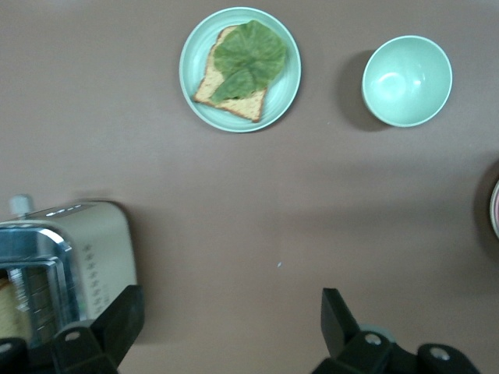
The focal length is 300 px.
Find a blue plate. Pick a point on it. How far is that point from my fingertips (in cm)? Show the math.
Where the fingertips would meet: pixel (232, 304), depth ≈ 16.4 cm
Blue plate: pixel (283, 89), depth ≈ 51.0 cm
Ahead = object depth − fingertip depth = 51.0 − 16.4 = 34.6 cm
Right of the fingertips ≈ 6.3 cm
Down from the fingertips ≈ -23.2 cm
Distance = √(ahead² + right² + down²) = √(34.6² + 6.3² + (-23.2)²) = 42.1 cm
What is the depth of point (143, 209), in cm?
55.5
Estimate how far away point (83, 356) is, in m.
0.096
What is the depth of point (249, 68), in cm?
48.7
